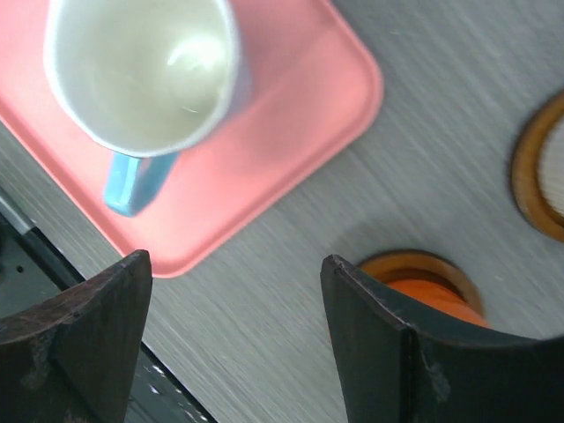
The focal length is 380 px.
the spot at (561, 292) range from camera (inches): 11.3
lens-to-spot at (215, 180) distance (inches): 10.8
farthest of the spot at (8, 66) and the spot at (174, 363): spot at (174, 363)
